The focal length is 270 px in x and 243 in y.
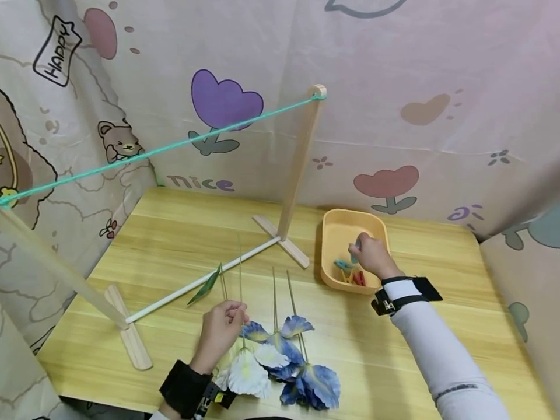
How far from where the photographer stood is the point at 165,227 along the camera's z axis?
2.399 ft

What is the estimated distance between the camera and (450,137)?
1.882 feet

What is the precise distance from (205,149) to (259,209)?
27.1 cm

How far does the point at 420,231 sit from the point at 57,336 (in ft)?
3.022

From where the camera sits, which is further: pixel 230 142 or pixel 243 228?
pixel 243 228

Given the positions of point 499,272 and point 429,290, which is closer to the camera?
point 429,290

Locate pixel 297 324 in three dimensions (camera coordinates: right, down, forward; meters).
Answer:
(0.033, 0.248, 0.526)

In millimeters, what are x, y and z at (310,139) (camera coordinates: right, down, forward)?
(50, -129, 449)

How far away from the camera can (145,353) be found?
0.509 m

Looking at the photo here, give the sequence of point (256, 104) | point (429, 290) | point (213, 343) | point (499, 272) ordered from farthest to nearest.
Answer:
point (499, 272) → point (256, 104) → point (429, 290) → point (213, 343)

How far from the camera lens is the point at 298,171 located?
51.4 centimetres

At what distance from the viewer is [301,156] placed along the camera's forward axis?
0.482 meters

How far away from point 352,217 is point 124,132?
61.9 centimetres

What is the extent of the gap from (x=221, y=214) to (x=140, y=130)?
328 mm

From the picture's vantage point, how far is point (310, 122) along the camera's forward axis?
42.5 cm

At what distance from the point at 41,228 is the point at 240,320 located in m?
0.430

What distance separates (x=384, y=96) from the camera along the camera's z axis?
1.603 feet

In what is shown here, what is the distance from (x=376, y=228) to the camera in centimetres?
72.3

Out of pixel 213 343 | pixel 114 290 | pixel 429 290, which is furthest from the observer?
pixel 114 290

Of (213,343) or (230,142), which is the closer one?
(213,343)

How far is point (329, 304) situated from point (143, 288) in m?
0.436

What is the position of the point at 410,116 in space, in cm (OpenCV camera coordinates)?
(24.3, -19.4, 52.5)

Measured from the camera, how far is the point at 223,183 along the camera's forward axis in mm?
771
